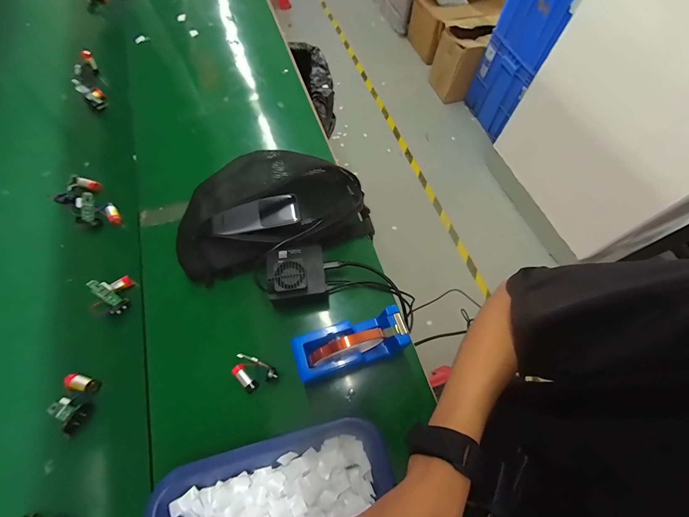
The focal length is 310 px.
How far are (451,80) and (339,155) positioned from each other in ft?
2.352

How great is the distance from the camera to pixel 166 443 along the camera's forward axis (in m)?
0.382

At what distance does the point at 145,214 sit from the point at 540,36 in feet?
5.029

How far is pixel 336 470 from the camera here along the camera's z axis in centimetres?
34.1

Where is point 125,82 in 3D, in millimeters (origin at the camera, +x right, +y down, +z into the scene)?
(-648, -520, 906)

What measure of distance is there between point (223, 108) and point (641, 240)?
1.731 metres

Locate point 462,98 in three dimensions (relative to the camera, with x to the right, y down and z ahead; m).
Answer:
(0.644, -0.868, 1.668)

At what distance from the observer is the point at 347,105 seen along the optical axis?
1.683 m

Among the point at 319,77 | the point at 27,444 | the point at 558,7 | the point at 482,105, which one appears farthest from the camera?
the point at 482,105

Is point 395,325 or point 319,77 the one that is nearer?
point 395,325

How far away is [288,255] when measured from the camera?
16.65 inches

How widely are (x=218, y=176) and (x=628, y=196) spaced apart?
1.484 meters

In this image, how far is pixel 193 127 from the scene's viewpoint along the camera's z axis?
1.058 meters

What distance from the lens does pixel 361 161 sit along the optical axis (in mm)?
1521

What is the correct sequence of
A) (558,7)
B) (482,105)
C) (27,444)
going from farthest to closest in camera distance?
(482,105) → (558,7) → (27,444)

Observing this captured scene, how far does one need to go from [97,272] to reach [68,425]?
0.728 feet

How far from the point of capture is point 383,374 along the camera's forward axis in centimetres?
39.9

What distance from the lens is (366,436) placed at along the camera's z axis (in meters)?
0.346

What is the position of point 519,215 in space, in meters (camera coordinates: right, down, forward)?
(0.799, -0.195, 1.400)

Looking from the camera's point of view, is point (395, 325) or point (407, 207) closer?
point (395, 325)

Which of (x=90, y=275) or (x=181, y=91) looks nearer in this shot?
(x=90, y=275)

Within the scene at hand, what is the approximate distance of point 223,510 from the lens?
0.326 metres

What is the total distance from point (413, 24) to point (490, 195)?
1.210 meters
